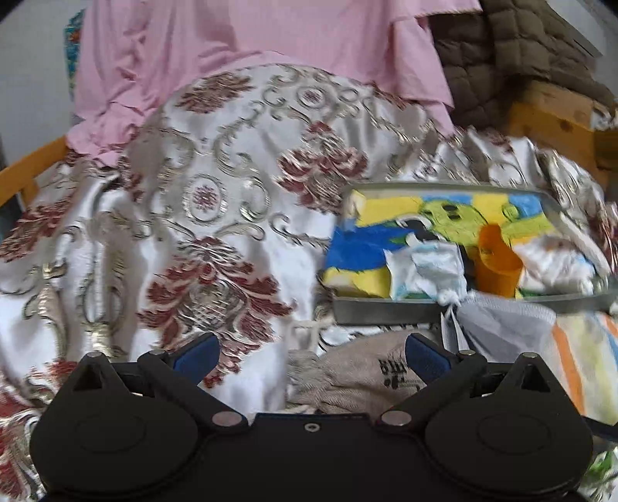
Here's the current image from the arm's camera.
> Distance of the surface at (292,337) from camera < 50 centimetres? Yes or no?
yes
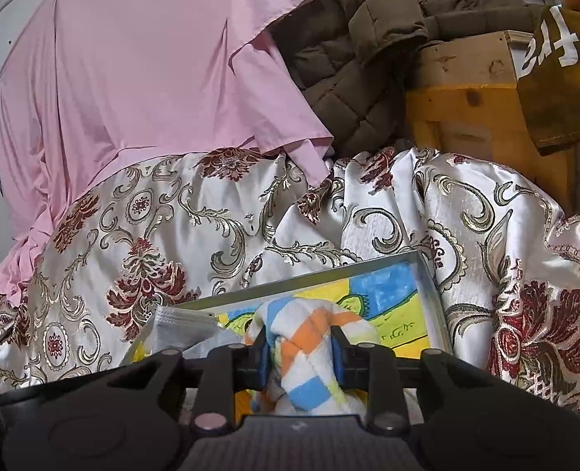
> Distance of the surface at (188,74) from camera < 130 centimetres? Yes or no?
yes
